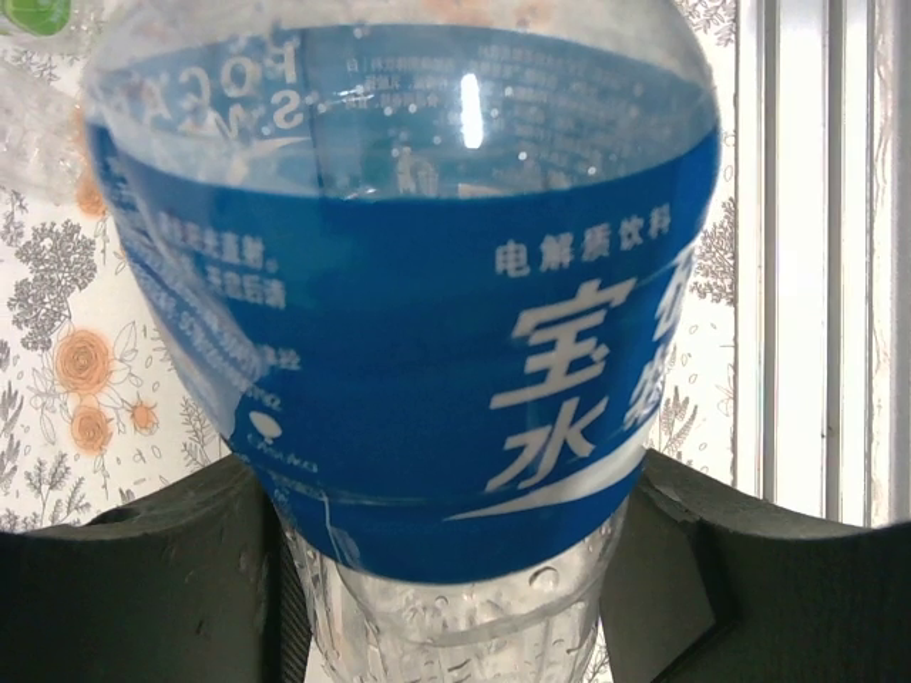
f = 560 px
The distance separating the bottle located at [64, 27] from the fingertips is 35 centimetres.
